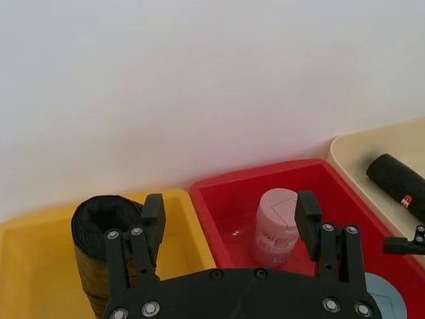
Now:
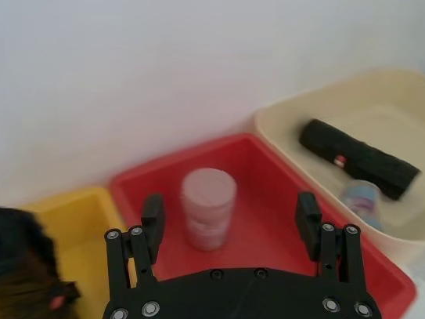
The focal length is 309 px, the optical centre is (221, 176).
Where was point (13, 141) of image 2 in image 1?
[127, 141]
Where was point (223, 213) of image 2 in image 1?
[293, 234]
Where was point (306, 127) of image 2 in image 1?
[376, 160]
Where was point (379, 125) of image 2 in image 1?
out of view
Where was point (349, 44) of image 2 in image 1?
out of view
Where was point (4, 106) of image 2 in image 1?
[128, 112]
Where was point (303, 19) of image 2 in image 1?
[393, 58]
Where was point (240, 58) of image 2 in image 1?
[327, 89]
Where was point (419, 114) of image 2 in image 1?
out of view
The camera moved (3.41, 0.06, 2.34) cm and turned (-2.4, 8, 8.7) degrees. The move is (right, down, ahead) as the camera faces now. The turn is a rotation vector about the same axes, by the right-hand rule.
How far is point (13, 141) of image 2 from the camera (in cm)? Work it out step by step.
Same point in image 1: (127, 141)
Lens distortion: small
Without the rotation = (127, 141) rotated by (2.4, -8, -8.7) degrees = (71, 144)
Shift in x = 71 - 13 = 58 px
Pixels from centre = 71 - 221 = -150 px
Depth = (focal length · move right - pixels from centre · move ahead) / shift = (309 · 3.41 - (-150) · 2.34) / 58 = (1053.69 - (-351)) / 58 = 1404.69 / 58 = 24.2 cm
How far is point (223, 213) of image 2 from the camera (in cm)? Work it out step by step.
Same point in image 1: (293, 234)
Lens distortion: small
Without the rotation = (293, 234) rotated by (2.4, -8, -8.7) degrees = (255, 212)
Shift in x = 255 - 223 = 32 px
Pixels from centre = 255 - 221 = 34 px
Depth = (focal length · move right - pixels from centre · move ahead) / shift = (309 · 3.41 - 34 · 2.34) / 32 = (1053.69 - 79.56) / 32 = 974.13 / 32 = 30.4 cm
